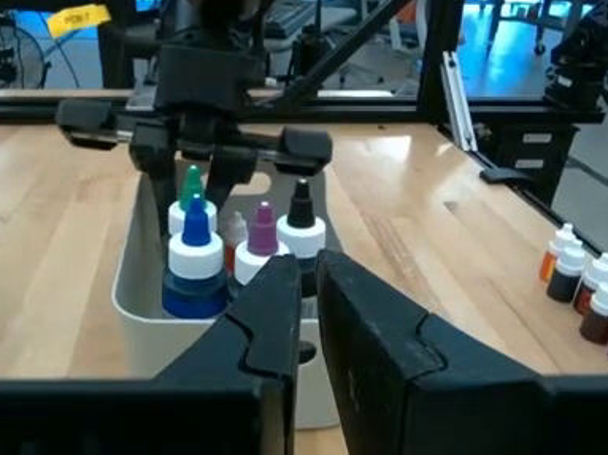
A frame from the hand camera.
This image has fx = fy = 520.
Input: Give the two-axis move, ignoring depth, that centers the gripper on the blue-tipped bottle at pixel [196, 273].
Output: left by 40 millimeters / down by 77 millimeters
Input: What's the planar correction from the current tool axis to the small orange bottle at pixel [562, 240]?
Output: right by 226 millimeters / down by 127 millimeters
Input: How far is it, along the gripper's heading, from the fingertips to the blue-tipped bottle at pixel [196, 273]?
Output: 125 millimeters
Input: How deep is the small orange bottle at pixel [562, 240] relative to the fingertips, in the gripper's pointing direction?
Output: 257 millimeters
